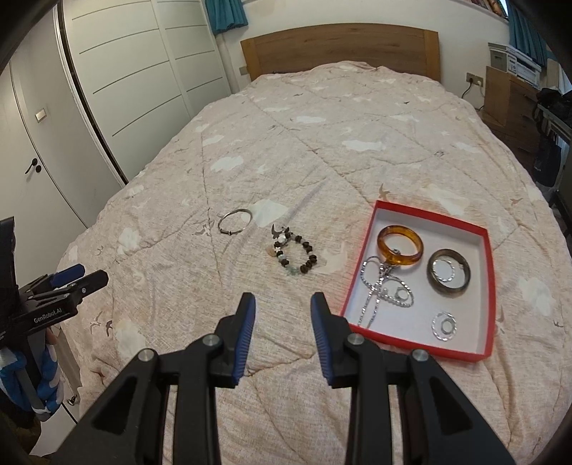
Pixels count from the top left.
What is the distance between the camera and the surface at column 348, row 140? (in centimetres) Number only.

53.7

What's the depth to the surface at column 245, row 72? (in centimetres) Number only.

153.3

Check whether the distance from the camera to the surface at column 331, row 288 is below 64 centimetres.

yes

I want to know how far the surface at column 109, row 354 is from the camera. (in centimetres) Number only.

26.4

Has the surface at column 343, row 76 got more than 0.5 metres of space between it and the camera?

yes

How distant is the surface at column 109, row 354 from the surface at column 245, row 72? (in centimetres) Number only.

213.8

